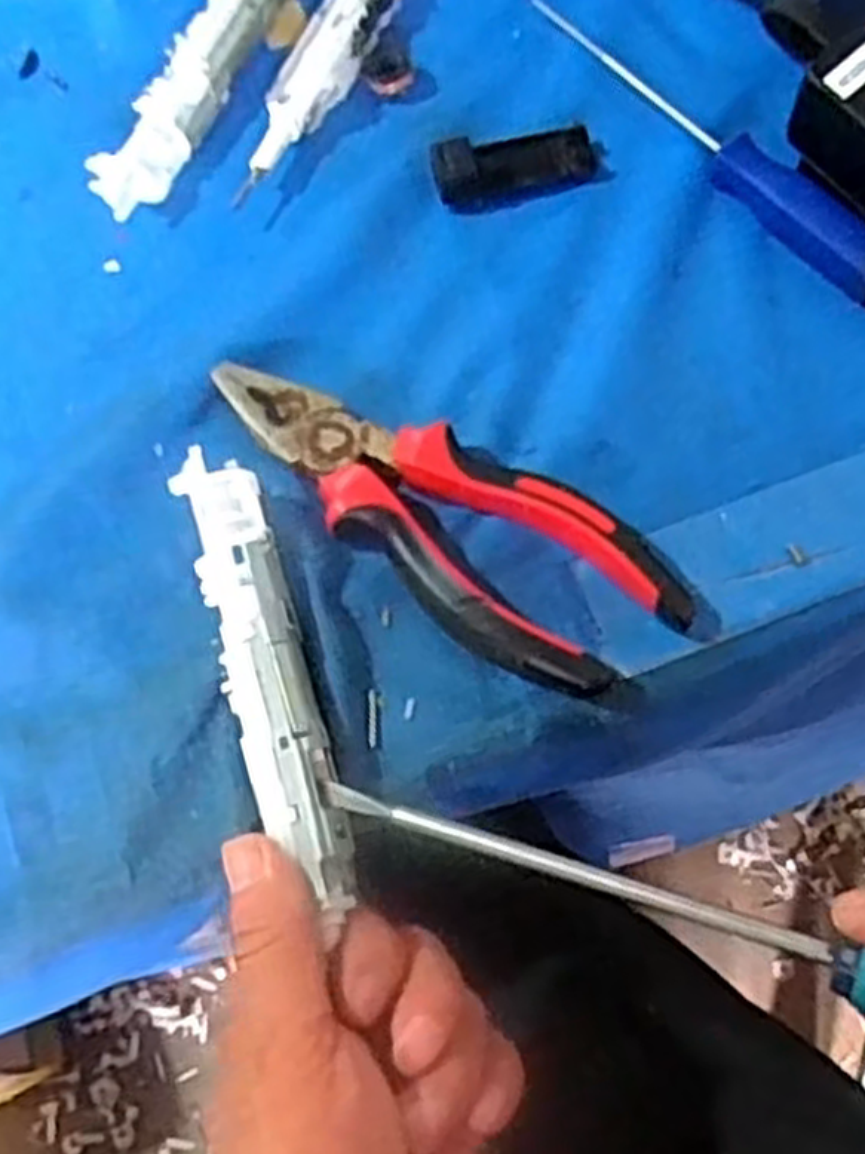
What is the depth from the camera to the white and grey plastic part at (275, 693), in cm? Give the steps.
Edge pixels: (199, 446), (330, 940)
Actual size across the view ≈ 14.8 cm
Size in pixels = √((330 − 199)² + (940 − 446)²) = 511 px
Focal length ≈ 1150 px
Distance = focal length × actual size / size in pixels = 1150 × 14.8 / 511 = 33.3 cm
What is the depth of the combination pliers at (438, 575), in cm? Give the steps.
Edge pixels: (227, 362), (679, 631)
Actual size across the view ≈ 16.4 cm
Size in pixels = √((679 − 227)² + (631 − 362)²) = 526 px
Distance = focal length × actual size / size in pixels = 1150 × 16.4 / 526 = 35.9 cm
